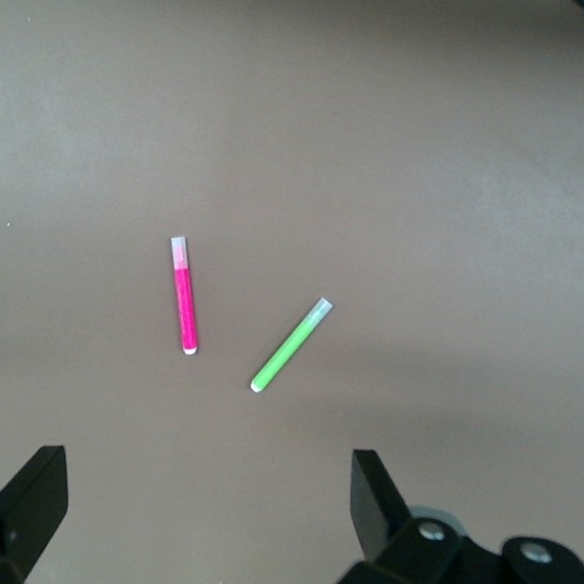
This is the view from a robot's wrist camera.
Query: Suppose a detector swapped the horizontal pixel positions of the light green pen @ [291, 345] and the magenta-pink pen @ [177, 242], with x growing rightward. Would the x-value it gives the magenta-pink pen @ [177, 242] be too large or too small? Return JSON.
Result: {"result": "too large"}
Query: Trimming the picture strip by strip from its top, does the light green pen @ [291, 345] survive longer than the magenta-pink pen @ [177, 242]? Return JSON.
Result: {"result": "yes"}
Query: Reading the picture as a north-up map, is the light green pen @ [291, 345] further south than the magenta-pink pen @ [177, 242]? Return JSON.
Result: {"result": "yes"}
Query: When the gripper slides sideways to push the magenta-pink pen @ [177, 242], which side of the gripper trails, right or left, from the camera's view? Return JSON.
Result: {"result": "right"}
